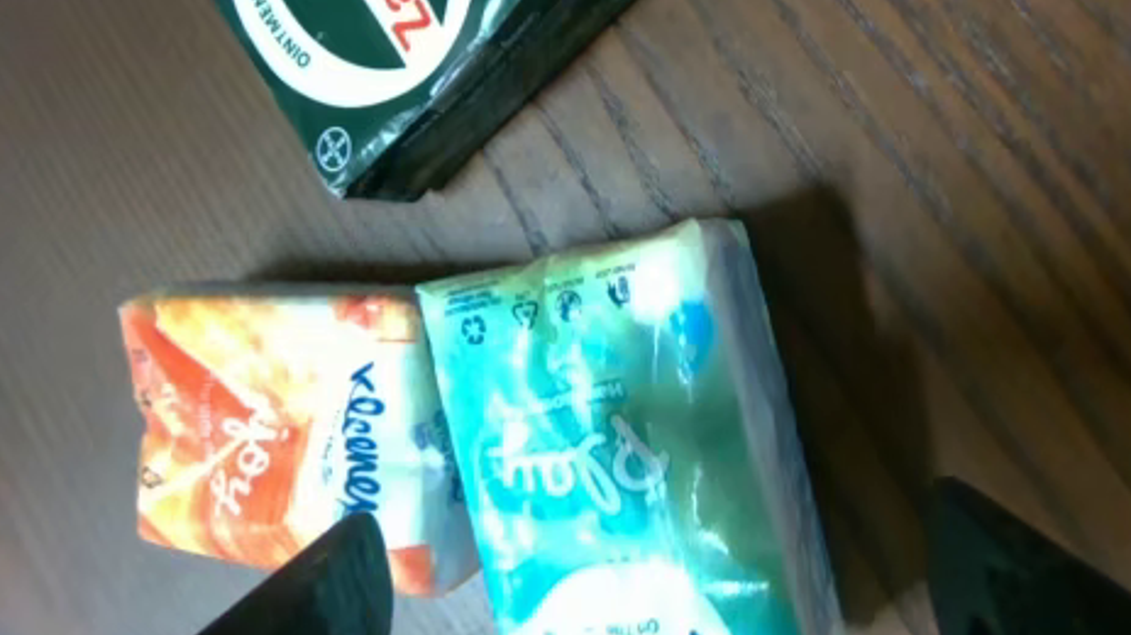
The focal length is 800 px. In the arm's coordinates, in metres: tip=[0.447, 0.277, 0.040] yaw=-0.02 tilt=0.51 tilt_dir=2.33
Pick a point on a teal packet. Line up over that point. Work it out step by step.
Teal packet: pixel (604, 345)
Where the gripper would land: (684, 506)
Error right in the image ≈ -0.011 m
Error up in the image ≈ 0.023 m
Image right, in the arm's axes = (cos(yaw), sin(yaw)) = (cos(-0.02), sin(-0.02)) = (1.000, -0.020)
Image up, in the arm's axes = (-sin(yaw), cos(yaw)) = (0.020, 1.000)
Move = error right · image right + error up · image up = -0.011 · (1.000, -0.020) + 0.023 · (0.020, 1.000) = (-0.011, 0.023) m
Target = tip + move = (0.447, 0.277) + (-0.011, 0.023) = (0.436, 0.300) m
Distance to move = √((-0.011)² + 0.023²) = 0.025 m
Lined up before moving (within 0.02 m)? 0.025 ≥ 0.02, so no
